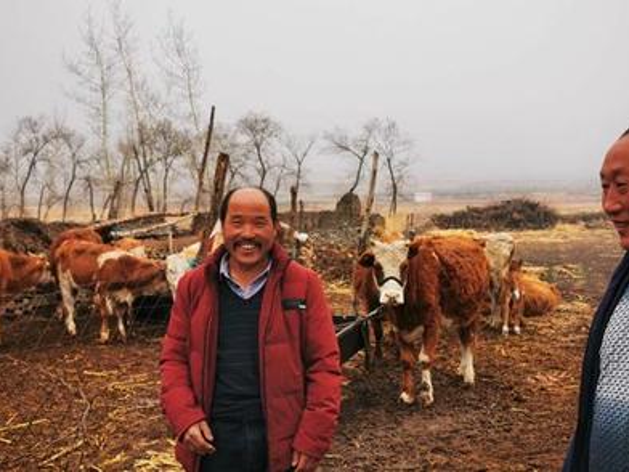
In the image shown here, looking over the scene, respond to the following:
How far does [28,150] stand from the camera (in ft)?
154

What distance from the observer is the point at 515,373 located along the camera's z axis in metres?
8.39

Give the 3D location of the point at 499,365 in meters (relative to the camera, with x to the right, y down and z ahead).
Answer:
(2.67, 1.86, 8.82)

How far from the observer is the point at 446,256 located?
7.64m

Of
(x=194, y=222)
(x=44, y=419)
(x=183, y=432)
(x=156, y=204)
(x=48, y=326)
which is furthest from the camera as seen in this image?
(x=156, y=204)

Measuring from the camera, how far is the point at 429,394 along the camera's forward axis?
707cm

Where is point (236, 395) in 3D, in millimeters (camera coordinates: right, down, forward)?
(-358, 738, 2869)

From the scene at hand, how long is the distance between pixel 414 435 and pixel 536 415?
1.59 metres

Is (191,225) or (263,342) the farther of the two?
(191,225)

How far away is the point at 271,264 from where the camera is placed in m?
3.02

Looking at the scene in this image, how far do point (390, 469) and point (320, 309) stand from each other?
3045mm

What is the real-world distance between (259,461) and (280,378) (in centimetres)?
41

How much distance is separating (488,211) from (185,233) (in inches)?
1155

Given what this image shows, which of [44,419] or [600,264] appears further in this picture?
[600,264]

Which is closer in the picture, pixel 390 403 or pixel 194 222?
pixel 390 403

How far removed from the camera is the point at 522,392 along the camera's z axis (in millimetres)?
7577

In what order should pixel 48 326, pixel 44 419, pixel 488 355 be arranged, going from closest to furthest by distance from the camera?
1. pixel 44 419
2. pixel 488 355
3. pixel 48 326

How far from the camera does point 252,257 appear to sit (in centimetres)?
291

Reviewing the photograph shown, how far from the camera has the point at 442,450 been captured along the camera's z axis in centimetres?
582

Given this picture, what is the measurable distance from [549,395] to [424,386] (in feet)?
5.32

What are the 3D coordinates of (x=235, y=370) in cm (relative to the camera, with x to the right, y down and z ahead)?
(-37, 62, 288)

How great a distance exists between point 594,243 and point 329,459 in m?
28.8

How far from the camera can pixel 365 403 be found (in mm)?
7138
